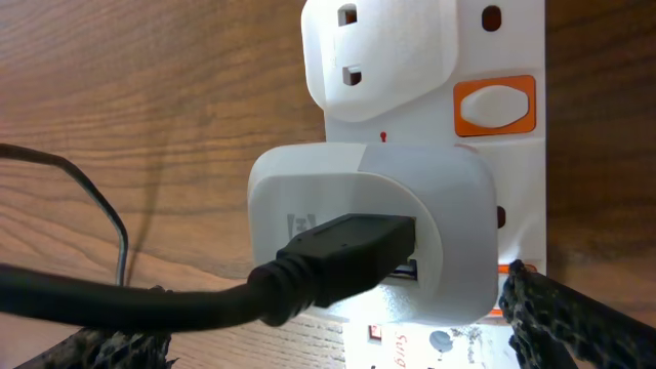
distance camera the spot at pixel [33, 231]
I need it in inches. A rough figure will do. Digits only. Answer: 11
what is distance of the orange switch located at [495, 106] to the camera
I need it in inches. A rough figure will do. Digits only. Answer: 4
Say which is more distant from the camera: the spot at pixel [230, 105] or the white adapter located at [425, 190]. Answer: spot at pixel [230, 105]
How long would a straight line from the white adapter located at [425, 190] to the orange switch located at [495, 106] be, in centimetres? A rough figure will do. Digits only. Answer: 4
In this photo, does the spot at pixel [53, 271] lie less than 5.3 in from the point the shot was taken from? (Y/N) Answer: N
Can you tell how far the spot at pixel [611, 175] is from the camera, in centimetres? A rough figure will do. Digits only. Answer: 10
